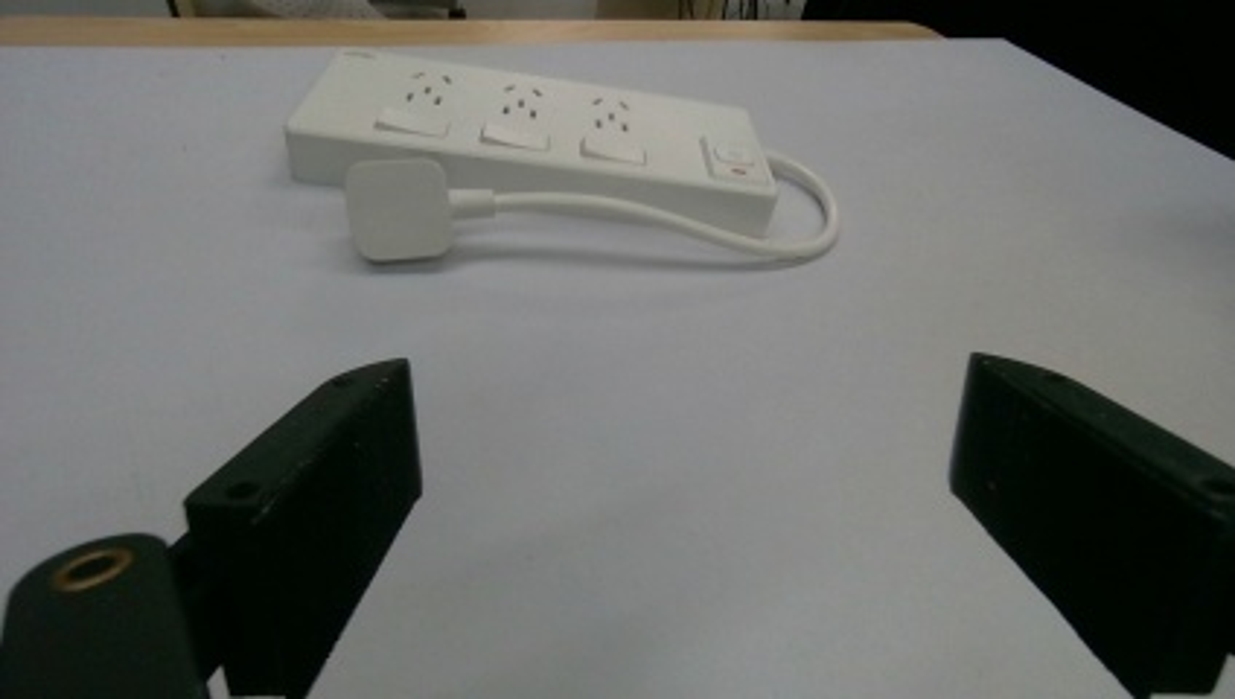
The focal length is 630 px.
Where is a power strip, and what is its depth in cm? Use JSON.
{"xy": [519, 132], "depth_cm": 28.1}
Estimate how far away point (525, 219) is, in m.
0.28
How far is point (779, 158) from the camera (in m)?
0.34
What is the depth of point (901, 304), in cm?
28.6
